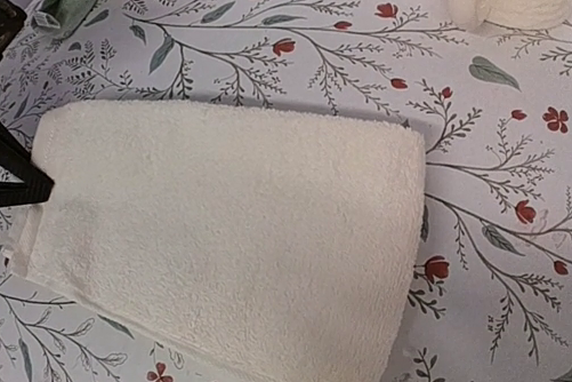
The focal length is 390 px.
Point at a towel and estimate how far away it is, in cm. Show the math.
Position in the image: (243, 235)
Opposite edges: (187, 353), (247, 108)
Size in the image = √((247 - 187)² + (353 - 108)²) = 252 px
True size ≈ 12.4 cm
Depth = focal length × true size / size in the image = 390 × 12.4 / 252 = 19.2 cm
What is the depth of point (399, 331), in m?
0.151
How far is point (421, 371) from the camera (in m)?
0.141
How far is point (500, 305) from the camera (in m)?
0.137
